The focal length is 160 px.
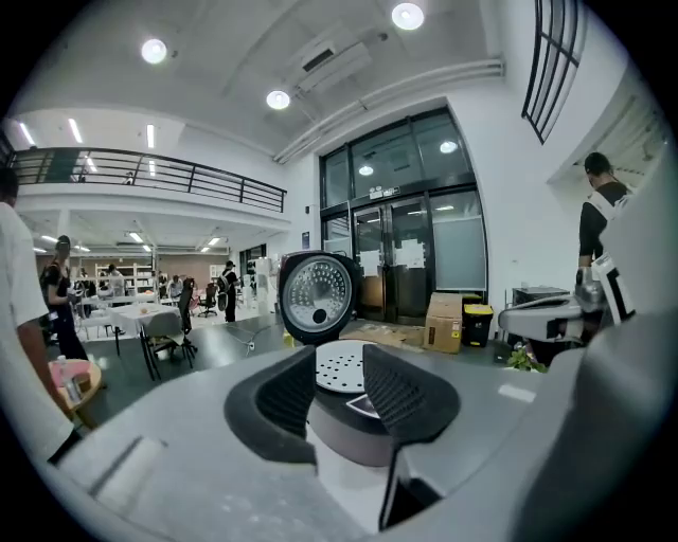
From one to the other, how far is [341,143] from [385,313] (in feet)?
14.53

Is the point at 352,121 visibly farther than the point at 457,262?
Yes

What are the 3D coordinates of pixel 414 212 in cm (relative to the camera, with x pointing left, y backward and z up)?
(-147.8, -278.5, 109.4)

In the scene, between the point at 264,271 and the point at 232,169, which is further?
the point at 264,271

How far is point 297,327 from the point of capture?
421 millimetres

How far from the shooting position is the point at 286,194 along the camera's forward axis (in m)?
4.65

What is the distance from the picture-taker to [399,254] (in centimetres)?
300.4

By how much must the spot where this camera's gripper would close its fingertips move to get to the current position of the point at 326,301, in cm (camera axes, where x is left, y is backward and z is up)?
(4.0, -37.5, -4.5)

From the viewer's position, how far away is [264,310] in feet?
14.88

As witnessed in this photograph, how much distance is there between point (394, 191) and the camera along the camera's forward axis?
2924 mm

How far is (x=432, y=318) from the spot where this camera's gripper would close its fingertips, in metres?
2.28

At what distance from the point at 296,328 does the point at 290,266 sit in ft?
0.57

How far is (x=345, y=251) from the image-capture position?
3773 mm

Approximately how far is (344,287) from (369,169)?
12.609 feet

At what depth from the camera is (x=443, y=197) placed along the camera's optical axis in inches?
97.16

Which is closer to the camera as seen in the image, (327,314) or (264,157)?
(327,314)

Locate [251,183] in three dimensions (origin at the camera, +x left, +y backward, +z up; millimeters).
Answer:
(2364, -3802, 2374)

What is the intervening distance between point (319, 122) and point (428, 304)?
495.6 centimetres

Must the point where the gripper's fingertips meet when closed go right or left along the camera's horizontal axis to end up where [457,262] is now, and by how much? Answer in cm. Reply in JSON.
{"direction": "right", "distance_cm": 207.0}

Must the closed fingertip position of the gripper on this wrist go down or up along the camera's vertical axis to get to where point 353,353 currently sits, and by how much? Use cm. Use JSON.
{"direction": "down", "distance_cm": 19.5}

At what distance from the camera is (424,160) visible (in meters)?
2.60

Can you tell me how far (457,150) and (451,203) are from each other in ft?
3.71

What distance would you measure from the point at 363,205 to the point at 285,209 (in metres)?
2.58

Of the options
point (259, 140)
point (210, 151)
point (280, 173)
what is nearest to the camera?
point (210, 151)

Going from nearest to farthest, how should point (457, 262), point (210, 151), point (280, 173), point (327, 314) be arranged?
point (327, 314) → point (457, 262) → point (210, 151) → point (280, 173)

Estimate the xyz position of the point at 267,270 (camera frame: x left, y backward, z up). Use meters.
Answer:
(2.122, -4.638, -0.034)

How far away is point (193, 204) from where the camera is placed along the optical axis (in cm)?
249.4
